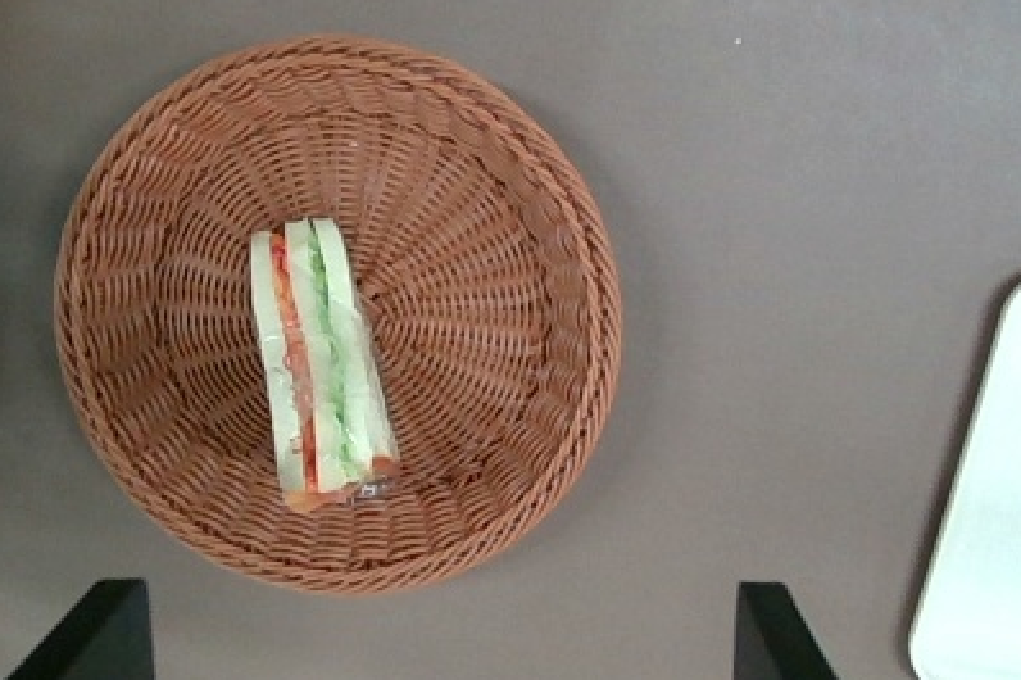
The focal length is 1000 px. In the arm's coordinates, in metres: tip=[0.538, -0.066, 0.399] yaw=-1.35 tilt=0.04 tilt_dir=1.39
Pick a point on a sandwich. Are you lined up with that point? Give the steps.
Sandwich: pixel (321, 363)
Going straight down, the gripper lands at: (522, 267)
Gap right in the image ≈ -0.095 m
Gap up in the image ≈ -0.036 m
Image right, in the arm's axes = (cos(yaw), sin(yaw)) = (cos(-1.35), sin(-1.35)) = (0.219, -0.976)
Image up, in the arm's axes = (-sin(yaw), cos(yaw)) = (0.976, 0.219)
Move = gap right × image right + gap up × image up = -0.095 × (0.219, -0.976) + (-0.036) × (0.976, 0.219) = (-0.056, 0.085) m
New position = tip + move = (0.538, -0.066) + (-0.056, 0.085) = (0.482, 0.019) m
Length of the move = √((-0.056)² + 0.085²) = 0.102 m
Lined up (within 0.02 m)? 0.102 ≥ 0.02, so no
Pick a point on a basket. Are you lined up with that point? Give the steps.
Basket: pixel (134, 239)
Going straight down, the gripper lands at: (522, 267)
Gap right in the image ≈ -0.207 m
Gap up in the image ≈ 0.019 m
Image right, in the arm's axes = (cos(yaw), sin(yaw)) = (cos(-1.35), sin(-1.35)) = (0.219, -0.976)
Image up, in the arm's axes = (-sin(yaw), cos(yaw)) = (0.976, 0.219)
Move = gap right × image right + gap up × image up = -0.207 × (0.219, -0.976) + 0.019 × (0.976, 0.219) = (-0.027, 0.206) m
New position = tip + move = (0.538, -0.066) + (-0.027, 0.206) = (0.511, 0.140) m
Length of the move = √((-0.027)² + 0.206²) = 0.208 m
Lined up (within 0.02 m)? 0.208 ≥ 0.02, so no
